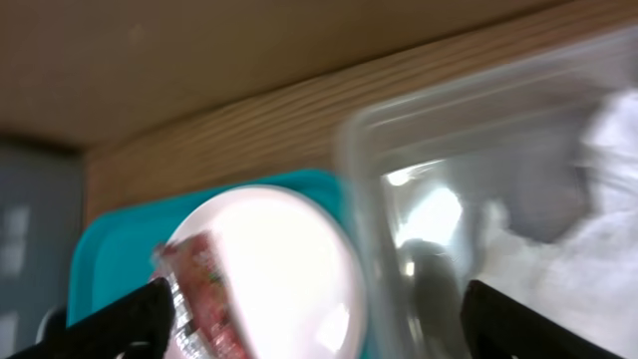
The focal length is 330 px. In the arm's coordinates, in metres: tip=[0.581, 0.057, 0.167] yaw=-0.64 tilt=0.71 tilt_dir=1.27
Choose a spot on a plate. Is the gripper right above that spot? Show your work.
Plate: at (280, 269)
Going straight down, the gripper lands at: (373, 273)
Offset right in the picture ≈ -0.081 m
Offset up in the picture ≈ 0.000 m
Picture right, in the arm's axes = (cos(yaw), sin(yaw)) = (cos(-0.64), sin(-0.64)) = (0.802, -0.597)
Picture up, in the arm's axes = (-sin(yaw), cos(yaw)) = (0.597, 0.802)
Move = offset right × picture right + offset up × picture up = -0.081 × (0.802, -0.597) + 0.000 × (0.597, 0.802) = (-0.065, 0.048) m
New position = tip + move = (0.581, 0.057) + (-0.065, 0.048) = (0.516, 0.105) m
Length of the move = √((-0.065)² + 0.048²) = 0.081 m
Lined up (within 0.02 m)? 0.081 ≥ 0.02, so no
